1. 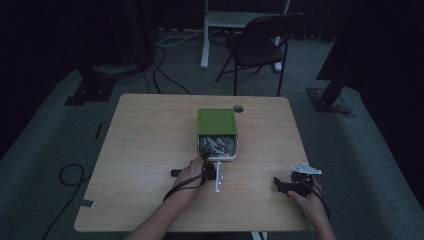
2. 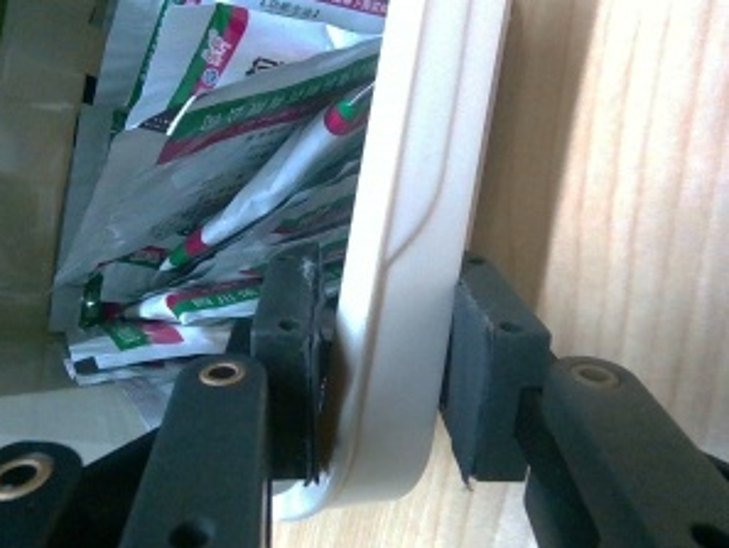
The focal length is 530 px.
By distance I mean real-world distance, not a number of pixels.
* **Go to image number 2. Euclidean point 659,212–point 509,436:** 2.3 inches
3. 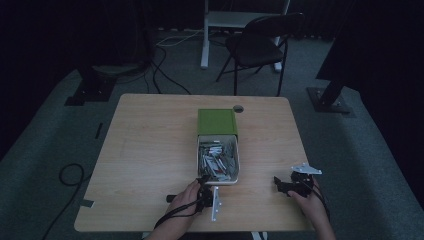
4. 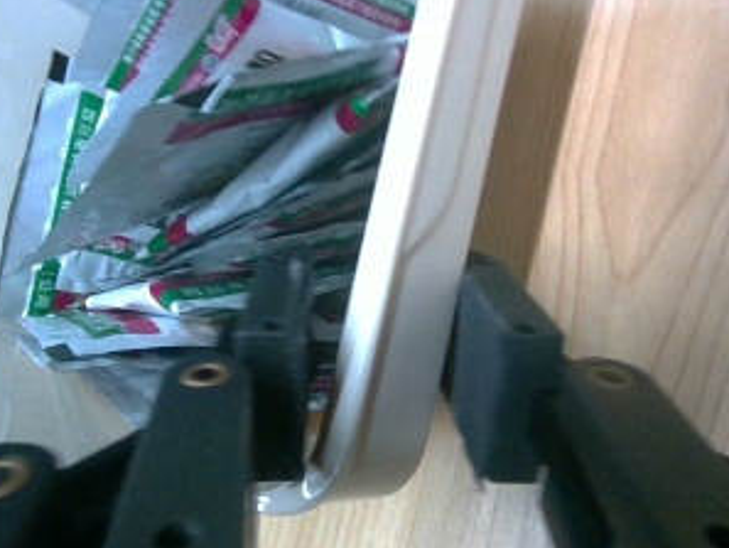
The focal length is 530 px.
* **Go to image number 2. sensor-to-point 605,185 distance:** 4.6 inches
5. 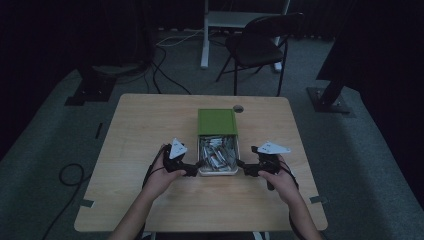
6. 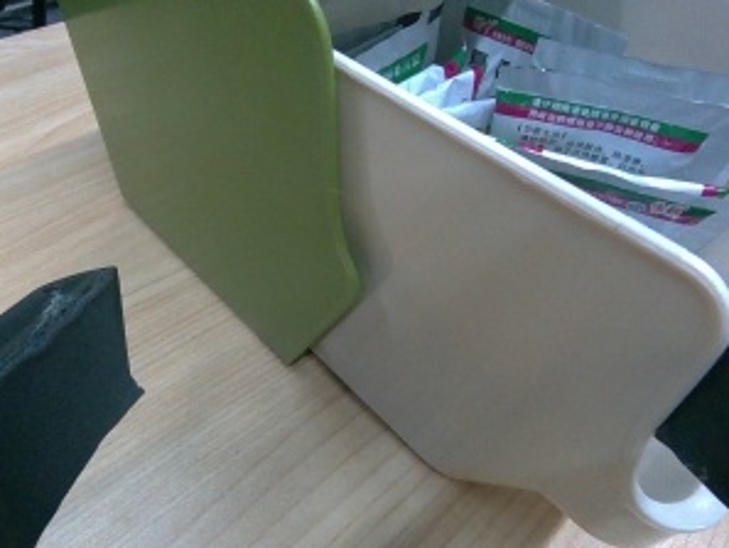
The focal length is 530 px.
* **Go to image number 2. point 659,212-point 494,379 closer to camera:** Point 494,379
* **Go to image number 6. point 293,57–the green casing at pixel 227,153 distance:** 1.8 inches
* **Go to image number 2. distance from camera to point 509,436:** 3.1 inches
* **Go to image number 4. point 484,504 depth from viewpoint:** 4.8 inches
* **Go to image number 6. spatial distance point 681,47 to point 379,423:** 5.9 inches
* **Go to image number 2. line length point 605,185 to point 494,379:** 2.5 inches
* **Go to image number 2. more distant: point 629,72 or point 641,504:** Point 629,72
